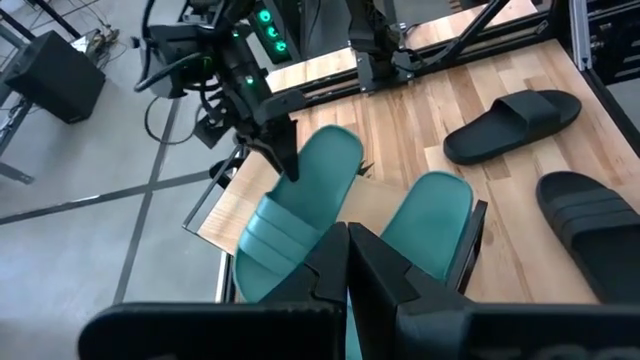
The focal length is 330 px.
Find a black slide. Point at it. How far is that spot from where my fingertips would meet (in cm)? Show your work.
Where the fingertips would meet: pixel (352, 239), depth ≈ 11.0 cm
Black slide: pixel (530, 114), depth ≈ 55.1 cm
Ahead = object depth − fingertip depth = 55.1 − 11.0 = 44.1 cm
Right of the fingertips ≈ 34.8 cm
Down from the fingertips ≈ -13.7 cm
Total distance = √(ahead² + right² + down²) = √(44.1² + 34.8² + (-13.7)²) = 57.8 cm
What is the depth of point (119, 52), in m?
3.553
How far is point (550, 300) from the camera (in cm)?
45.9
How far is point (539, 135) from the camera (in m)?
0.570
